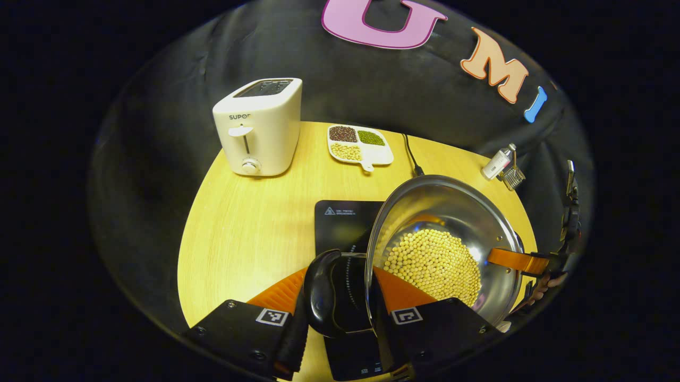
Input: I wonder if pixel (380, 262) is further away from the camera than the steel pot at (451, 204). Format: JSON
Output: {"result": false}
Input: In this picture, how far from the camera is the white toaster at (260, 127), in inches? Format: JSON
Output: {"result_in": 7.9}
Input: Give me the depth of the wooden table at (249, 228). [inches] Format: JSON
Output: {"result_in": 9.1}
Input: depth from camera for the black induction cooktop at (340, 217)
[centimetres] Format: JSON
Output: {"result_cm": 22.8}
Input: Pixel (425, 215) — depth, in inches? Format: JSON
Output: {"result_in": 8.7}
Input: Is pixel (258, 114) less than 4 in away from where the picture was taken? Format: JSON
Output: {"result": false}
